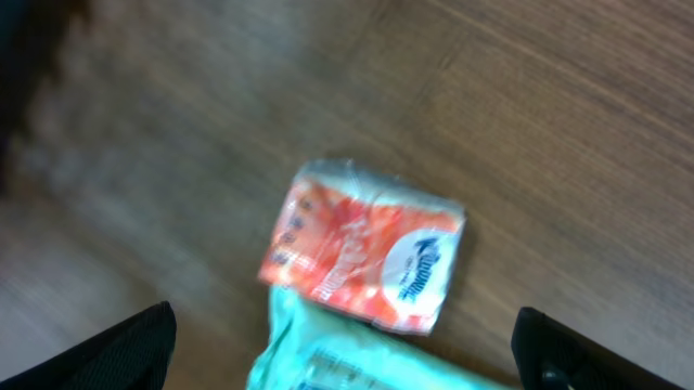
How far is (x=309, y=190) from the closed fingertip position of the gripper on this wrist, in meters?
0.059

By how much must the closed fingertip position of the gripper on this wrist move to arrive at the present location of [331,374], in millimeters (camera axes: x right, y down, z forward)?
(-5, 42, 54)

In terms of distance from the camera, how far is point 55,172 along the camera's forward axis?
0.195 meters

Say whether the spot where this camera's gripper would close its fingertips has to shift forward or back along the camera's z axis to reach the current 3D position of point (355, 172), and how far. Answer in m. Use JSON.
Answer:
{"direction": "forward", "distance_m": 0.053}

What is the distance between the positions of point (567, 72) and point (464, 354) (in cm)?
13.4

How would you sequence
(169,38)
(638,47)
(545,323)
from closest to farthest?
(545,323) → (638,47) → (169,38)

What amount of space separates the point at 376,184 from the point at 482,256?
0.060m

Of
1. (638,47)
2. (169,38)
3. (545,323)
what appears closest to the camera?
(545,323)

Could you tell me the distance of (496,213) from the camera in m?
0.157

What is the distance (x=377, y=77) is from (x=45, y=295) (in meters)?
0.225

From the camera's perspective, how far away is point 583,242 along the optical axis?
15.2cm

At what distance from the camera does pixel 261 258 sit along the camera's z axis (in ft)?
0.585

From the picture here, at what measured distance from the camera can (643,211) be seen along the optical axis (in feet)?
0.481

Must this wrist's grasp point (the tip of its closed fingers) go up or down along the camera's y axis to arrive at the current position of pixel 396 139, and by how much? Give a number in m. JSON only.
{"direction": "up", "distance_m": 0.060}

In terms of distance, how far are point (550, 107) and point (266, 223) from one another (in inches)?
5.50

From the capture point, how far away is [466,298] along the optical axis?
6.40 inches

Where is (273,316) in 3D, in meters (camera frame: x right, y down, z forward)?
(-0.031, 0.054, 0.155)

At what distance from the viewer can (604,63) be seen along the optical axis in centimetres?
14.4

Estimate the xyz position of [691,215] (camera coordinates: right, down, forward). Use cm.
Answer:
(14.3, 0.9, 14.4)

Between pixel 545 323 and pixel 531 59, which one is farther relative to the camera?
pixel 531 59

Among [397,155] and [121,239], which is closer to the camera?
[397,155]

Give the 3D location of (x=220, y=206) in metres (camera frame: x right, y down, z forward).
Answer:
(-0.063, 0.007, 0.179)

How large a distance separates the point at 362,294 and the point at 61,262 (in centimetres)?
17.9

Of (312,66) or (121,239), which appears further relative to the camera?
(121,239)

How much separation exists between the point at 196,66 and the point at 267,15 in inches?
1.71

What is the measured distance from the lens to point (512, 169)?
0.505ft

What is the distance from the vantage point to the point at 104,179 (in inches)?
7.47
